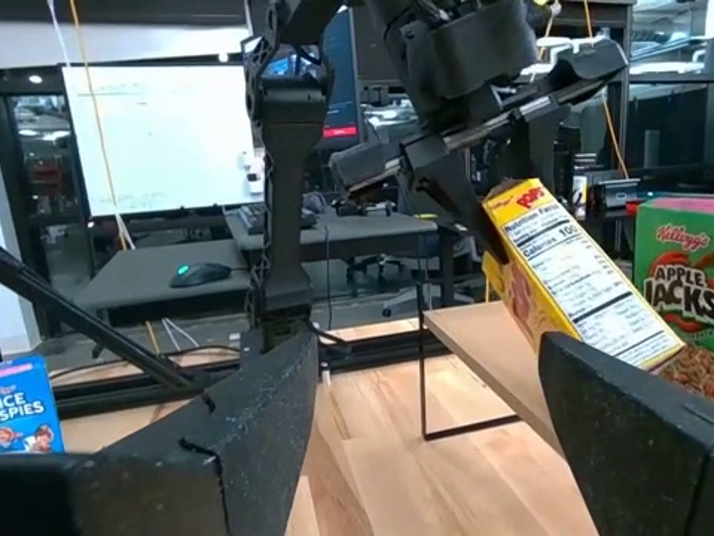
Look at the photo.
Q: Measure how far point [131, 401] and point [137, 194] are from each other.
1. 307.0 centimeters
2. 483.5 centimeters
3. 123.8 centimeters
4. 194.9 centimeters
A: 1
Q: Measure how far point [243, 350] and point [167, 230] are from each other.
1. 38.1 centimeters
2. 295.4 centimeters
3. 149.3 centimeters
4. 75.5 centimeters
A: 2
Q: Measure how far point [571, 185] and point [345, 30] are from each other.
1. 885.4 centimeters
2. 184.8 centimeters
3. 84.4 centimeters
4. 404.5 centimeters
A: 2
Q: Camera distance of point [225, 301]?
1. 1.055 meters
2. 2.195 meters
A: 1
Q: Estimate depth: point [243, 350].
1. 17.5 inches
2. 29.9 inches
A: 2
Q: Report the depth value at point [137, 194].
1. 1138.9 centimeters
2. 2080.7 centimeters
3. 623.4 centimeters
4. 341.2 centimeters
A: 4
